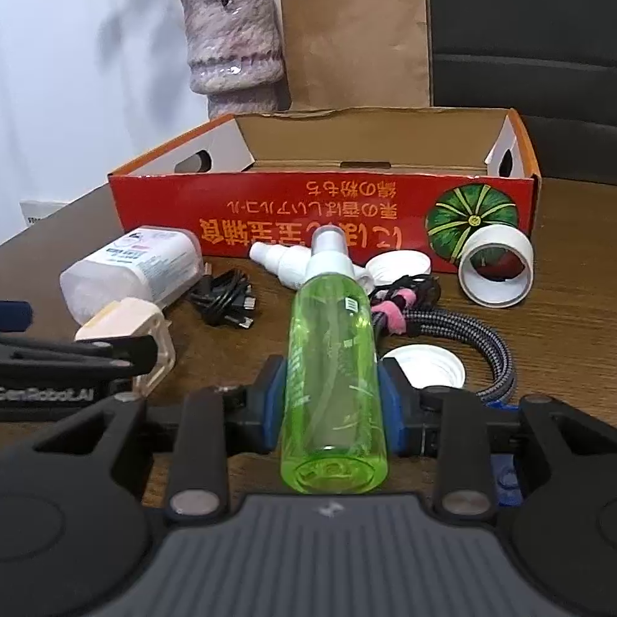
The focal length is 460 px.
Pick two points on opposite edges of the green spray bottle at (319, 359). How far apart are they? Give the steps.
Physical size ≈ 2.6 cm
Opposite edges: (287, 359), (375, 359)
Size in the image = 375 - 287 = 88 px
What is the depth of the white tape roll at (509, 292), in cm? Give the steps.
Physical size ≈ 5.0 cm
Opposite edges: (496, 223), (496, 307)
Size in the image = 307 - 223 = 84 px
Distance from the camera = focal length · physical size / size in the image = 460 · 5.0 / 84 = 27.4 cm
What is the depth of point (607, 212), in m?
0.37
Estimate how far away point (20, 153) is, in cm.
104.1
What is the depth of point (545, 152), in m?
0.45
